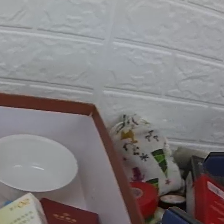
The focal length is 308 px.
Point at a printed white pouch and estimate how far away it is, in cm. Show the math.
Location: (145, 147)
Edge pixels: (128, 113), (163, 195)
Size in the image = √((163 − 128)² + (195 − 113)²) = 89 px
Real size ≈ 13.5 cm
Depth = focal length × real size ÷ size in the image = 308 × 13.5 ÷ 89 = 46.7 cm
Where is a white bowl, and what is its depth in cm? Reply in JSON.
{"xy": [32, 164], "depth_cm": 42.6}
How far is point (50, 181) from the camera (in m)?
0.413
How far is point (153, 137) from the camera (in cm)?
44.6
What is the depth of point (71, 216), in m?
0.316
